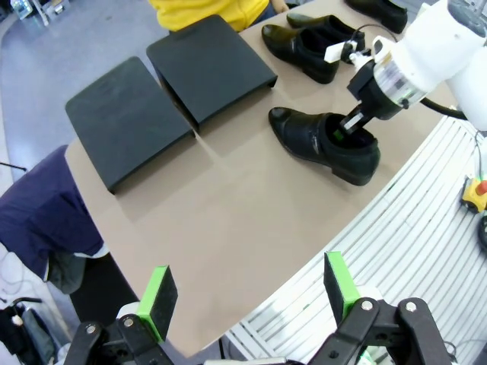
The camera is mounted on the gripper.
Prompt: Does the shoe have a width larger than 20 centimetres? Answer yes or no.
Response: No

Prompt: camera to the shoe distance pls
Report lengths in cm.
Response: 49.7

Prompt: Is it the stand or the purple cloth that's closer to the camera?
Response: stand

